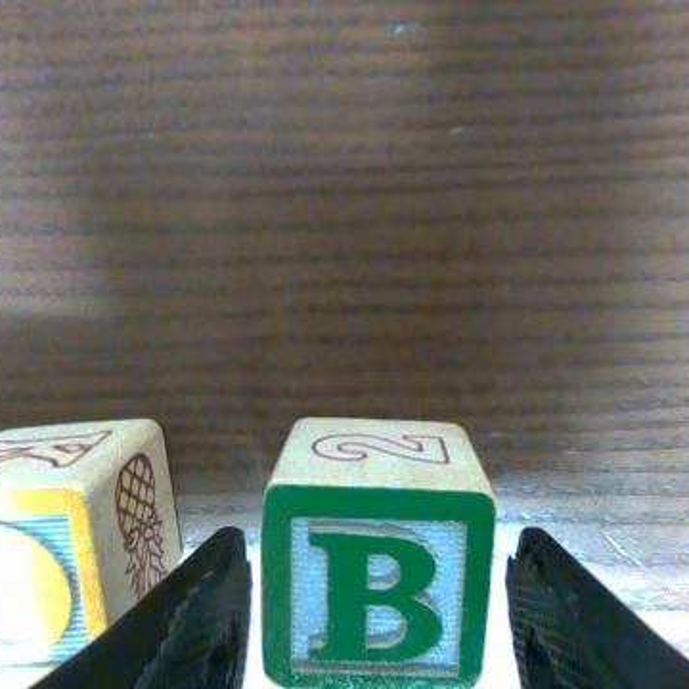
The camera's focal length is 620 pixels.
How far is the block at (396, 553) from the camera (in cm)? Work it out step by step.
Real size ≈ 2.9 cm
Edge pixels: (263, 553), (490, 553)
Size in the image = 490 - 263 = 227 px
Depth = focal length * real size / size in the image = 620 * 2.9 / 227 = 7.9 cm
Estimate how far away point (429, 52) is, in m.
0.099
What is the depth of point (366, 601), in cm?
8.2
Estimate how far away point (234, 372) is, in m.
0.108
